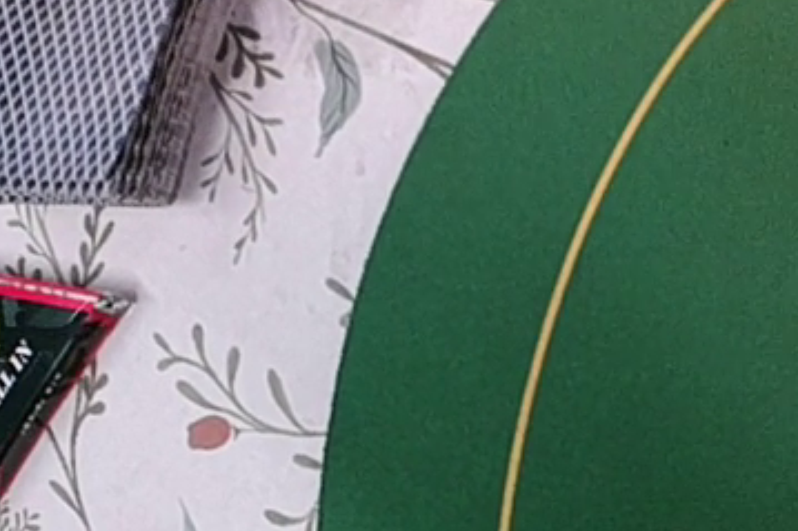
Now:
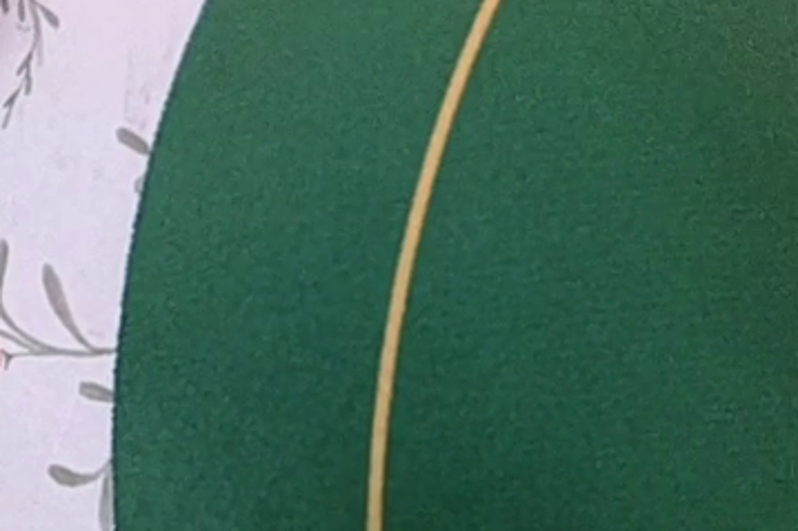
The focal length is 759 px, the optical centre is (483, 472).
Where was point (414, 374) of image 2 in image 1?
[532, 465]
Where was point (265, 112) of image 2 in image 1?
[436, 280]
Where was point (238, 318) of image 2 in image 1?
[415, 421]
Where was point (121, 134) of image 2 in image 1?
[329, 282]
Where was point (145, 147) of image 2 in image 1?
[349, 295]
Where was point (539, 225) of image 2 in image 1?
[616, 370]
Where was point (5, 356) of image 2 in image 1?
[234, 430]
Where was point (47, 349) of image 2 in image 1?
[269, 429]
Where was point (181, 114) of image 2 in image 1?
[375, 276]
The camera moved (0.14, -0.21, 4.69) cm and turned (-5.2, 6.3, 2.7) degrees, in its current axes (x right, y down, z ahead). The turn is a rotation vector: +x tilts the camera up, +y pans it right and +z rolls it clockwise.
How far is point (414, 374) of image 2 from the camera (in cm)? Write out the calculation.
In image 1: (532, 465)
Lens distortion: small
Without the rotation = (532, 465) rotated by (5.2, -6.3, -2.7) degrees = (446, 396)
Parallax in x = 446 - 414 = 32 px
Pixels from centre = 446 - 483 = -37 px
Depth = (focal length × move right - pixels from centre × move ahead) / parallax = (759 × 0.14 - (-37) × 4.69) / 32 = (106.26 - (-173.53)) / 32 = 279.79 / 32 = 8.7 cm
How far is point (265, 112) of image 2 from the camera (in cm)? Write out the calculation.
In image 1: (436, 280)
Lens distortion: too large to triangulate
Depth by eye ≈ 8.3 cm
